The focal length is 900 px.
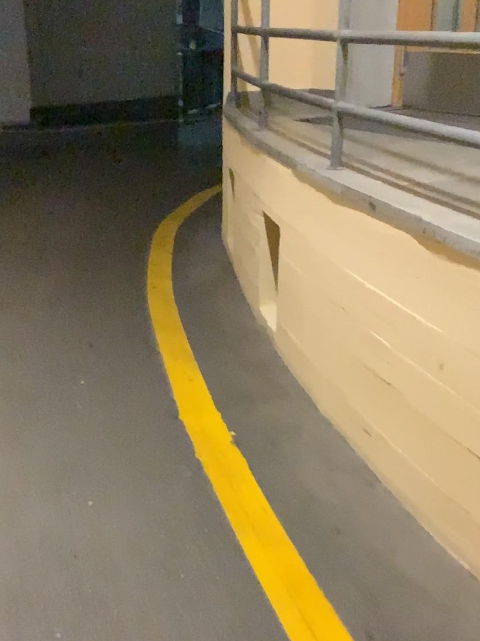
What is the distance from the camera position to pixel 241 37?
15.6 feet

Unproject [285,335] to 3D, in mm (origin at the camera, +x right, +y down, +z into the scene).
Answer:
(201, 68, 4107)

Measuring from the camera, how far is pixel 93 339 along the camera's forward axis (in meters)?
4.38

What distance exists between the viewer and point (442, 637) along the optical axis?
2.26 meters

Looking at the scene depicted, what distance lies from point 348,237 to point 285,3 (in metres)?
1.74

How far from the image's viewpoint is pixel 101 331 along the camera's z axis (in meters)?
4.49

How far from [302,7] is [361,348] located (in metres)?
1.96

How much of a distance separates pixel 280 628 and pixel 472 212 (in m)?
1.29

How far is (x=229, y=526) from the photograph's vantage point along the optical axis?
9.10ft

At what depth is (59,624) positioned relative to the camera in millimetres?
2304

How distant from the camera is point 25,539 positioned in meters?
2.69

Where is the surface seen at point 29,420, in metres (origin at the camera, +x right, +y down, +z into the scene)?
(-0.83, 0.39, 3.49)

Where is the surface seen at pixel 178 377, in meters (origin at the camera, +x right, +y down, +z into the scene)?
(-0.24, 0.23, 3.55)

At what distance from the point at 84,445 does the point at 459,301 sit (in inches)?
58.9

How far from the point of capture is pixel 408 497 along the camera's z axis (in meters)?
2.85

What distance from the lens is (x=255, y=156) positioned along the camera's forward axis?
4595 millimetres

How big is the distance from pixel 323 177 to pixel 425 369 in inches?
40.8
